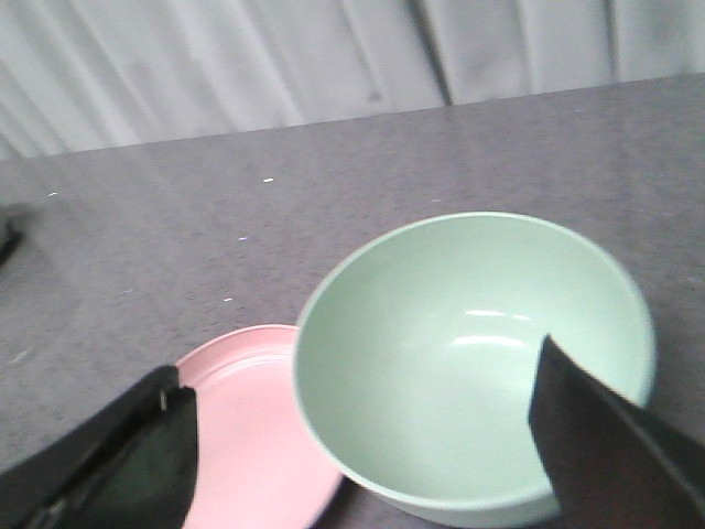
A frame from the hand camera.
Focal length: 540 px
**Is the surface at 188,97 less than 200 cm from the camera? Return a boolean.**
true

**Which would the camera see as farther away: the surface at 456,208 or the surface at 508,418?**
the surface at 456,208

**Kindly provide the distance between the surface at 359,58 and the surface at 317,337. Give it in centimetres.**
46.3 cm

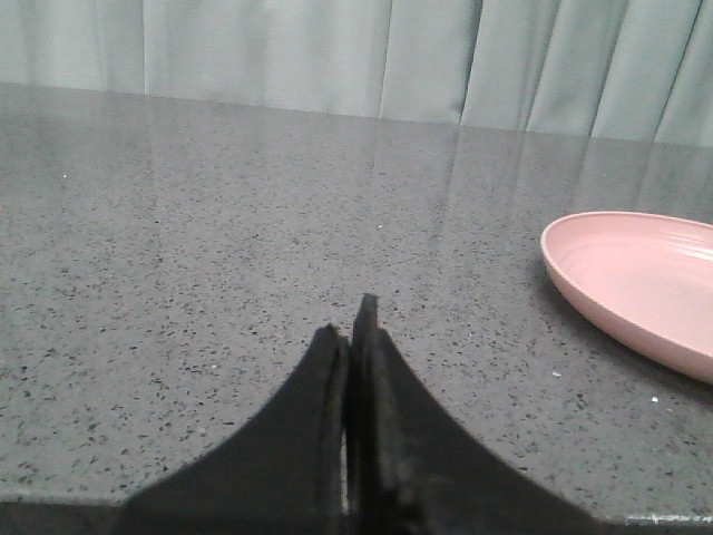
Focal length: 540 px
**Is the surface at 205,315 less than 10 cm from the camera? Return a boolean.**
false

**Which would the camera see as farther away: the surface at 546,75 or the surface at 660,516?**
the surface at 546,75

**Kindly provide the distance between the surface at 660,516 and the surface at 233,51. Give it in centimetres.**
68.5 cm

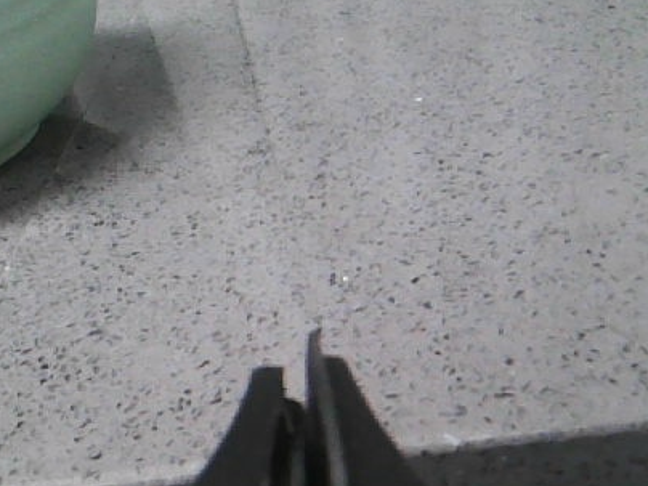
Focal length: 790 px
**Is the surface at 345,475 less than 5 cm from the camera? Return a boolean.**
false

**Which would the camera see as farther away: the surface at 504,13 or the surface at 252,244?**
the surface at 504,13

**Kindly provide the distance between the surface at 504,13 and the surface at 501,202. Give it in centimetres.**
15.0 cm

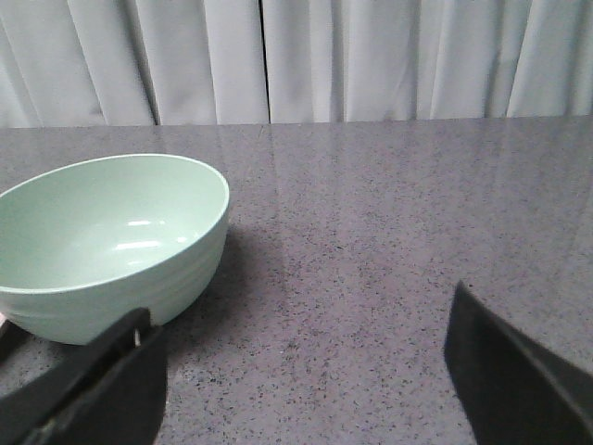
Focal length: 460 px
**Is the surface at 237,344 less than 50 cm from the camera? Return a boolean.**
true

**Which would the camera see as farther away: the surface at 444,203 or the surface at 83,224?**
the surface at 444,203

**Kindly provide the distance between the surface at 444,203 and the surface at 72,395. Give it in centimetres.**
49.9 cm

